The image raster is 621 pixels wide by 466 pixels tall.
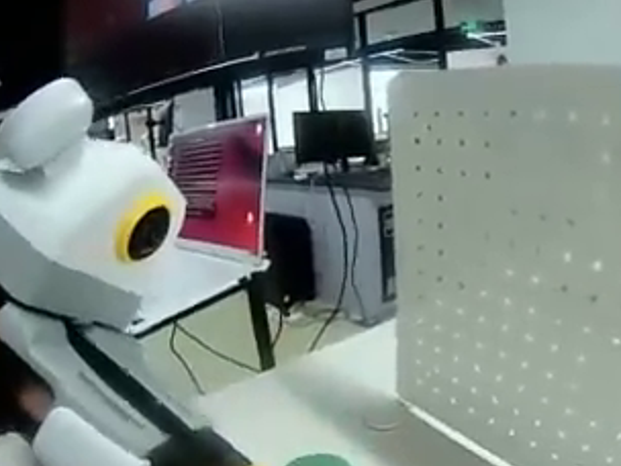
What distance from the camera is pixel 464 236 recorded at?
36.7 centimetres

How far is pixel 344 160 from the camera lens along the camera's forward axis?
9.521ft

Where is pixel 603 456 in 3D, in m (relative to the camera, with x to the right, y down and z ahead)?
(0.244, 0.172, 0.260)

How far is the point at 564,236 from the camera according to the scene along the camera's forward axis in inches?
11.10

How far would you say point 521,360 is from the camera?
0.33 metres

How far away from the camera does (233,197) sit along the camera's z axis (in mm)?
740

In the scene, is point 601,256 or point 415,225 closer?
point 601,256

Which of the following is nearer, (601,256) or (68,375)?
(68,375)

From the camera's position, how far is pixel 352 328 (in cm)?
240.3

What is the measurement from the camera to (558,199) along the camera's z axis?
28.1 centimetres

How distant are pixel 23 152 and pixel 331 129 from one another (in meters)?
2.82

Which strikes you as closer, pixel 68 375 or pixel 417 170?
pixel 68 375

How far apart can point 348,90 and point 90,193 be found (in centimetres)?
514.7

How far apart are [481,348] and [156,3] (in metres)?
0.71

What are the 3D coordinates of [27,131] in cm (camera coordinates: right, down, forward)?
(-9.4, -3.9, 12.1)

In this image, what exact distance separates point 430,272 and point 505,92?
19.0 cm

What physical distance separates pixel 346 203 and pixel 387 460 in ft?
6.98

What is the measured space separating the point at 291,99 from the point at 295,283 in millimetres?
3381

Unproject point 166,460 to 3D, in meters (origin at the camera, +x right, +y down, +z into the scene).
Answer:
(-0.040, 0.060, 0.101)

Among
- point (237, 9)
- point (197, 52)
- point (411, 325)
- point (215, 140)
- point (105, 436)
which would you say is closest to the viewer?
point (105, 436)

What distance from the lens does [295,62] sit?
1.909 feet

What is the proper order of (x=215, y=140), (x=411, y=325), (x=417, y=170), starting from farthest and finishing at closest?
(x=215, y=140) → (x=411, y=325) → (x=417, y=170)

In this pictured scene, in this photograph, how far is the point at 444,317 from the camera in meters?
0.41
